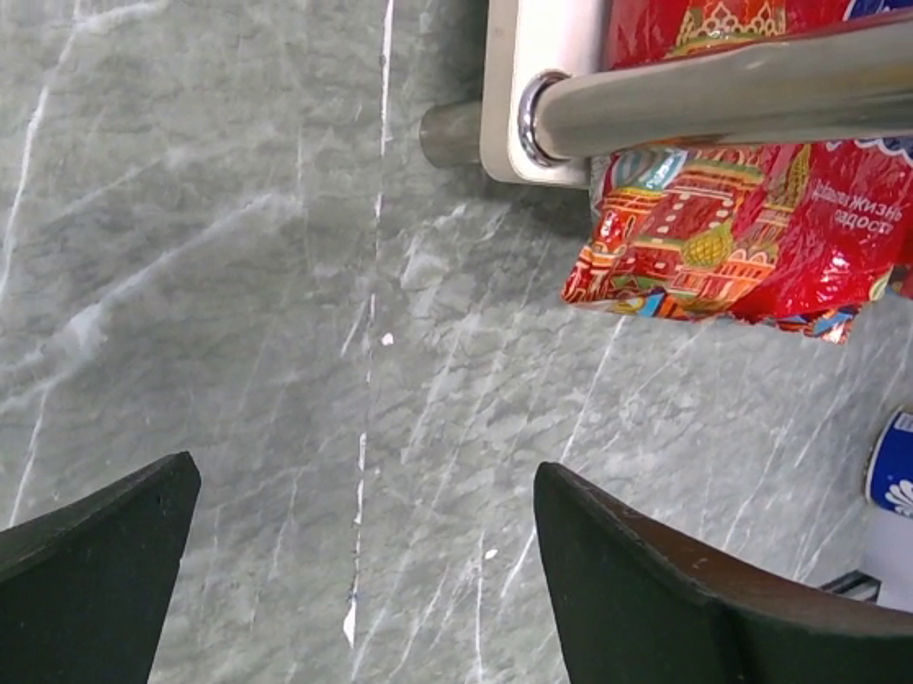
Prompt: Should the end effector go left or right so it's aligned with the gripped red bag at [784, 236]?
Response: Right.

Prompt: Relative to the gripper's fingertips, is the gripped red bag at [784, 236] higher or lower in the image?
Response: Higher.

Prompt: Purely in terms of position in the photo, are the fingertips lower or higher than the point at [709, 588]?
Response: Higher.

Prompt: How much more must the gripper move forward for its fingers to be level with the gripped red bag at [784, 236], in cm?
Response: 11.8 centimeters.

